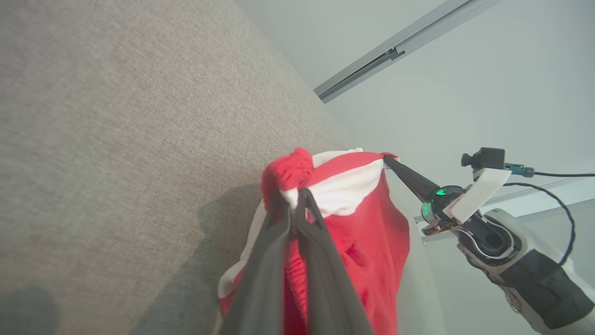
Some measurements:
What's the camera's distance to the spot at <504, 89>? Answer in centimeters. approximately 62.8 cm
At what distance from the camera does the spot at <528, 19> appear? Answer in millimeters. approximately 483 mm
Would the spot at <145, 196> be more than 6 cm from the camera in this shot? yes
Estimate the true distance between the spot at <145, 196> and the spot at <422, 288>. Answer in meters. approximately 0.476 m
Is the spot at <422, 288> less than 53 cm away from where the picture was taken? yes
